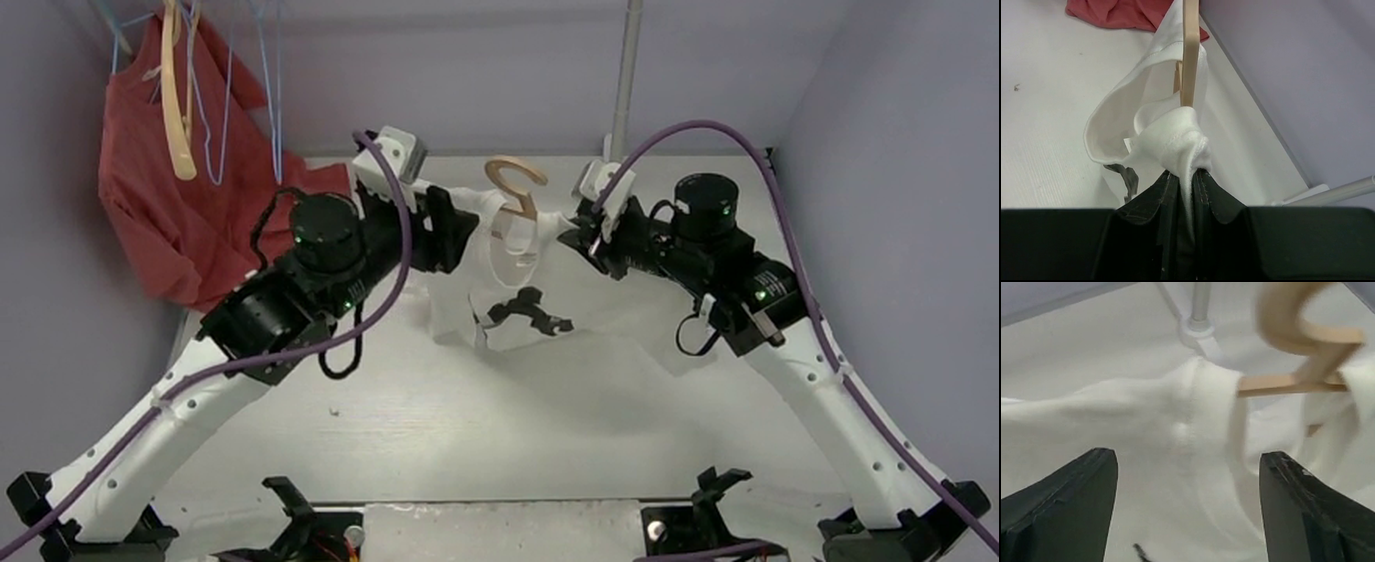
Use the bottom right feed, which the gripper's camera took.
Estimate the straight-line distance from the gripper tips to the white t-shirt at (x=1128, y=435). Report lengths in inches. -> ~3.6 inches
